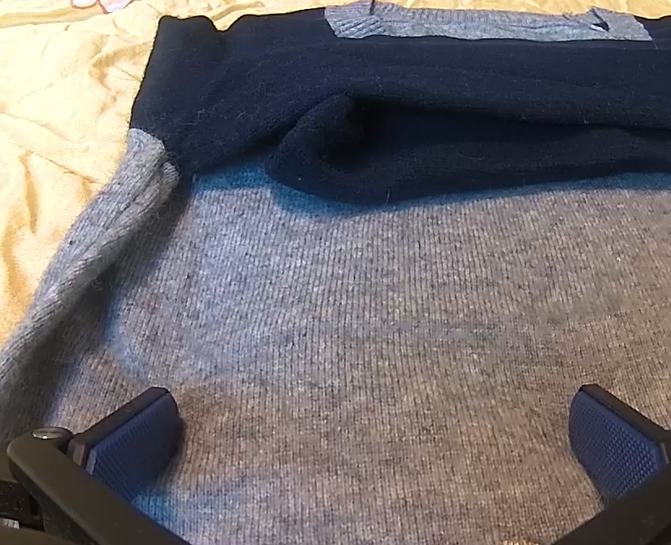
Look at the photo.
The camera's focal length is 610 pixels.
Along the optical axis, pixel column 292, row 266 is offset behind pixel column 332, row 511 by 56 millimeters.
Measured from the camera, the farther of pixel column 525, row 481 and pixel column 557, row 196 is pixel column 557, row 196.
From the lens, pixel column 148, row 425 is about 122 millimeters away.
Relative to the camera, pixel column 422, row 432 sits at a depth of 139 millimeters.
Relative to the camera, pixel column 46, row 516 sits at a depth of 79 millimeters.
The Euclidean distance from pixel column 46, row 516 to pixel column 292, row 266 measures 114 millimeters.
